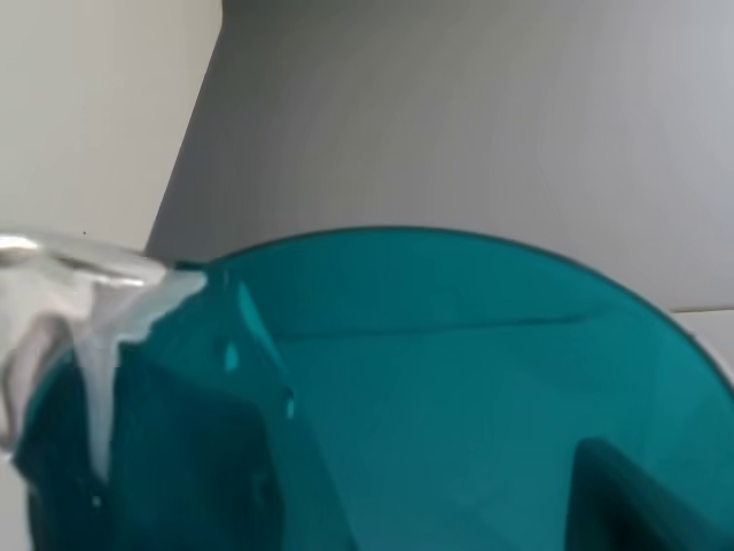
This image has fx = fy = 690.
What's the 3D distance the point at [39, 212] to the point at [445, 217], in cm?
30.3cm
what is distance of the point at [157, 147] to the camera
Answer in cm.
41.1cm
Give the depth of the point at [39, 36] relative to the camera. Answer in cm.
30.7cm
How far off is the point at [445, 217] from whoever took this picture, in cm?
52.4cm
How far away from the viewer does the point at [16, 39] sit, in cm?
29.2cm
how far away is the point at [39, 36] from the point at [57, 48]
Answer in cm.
1.3cm
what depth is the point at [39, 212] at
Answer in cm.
29.9cm
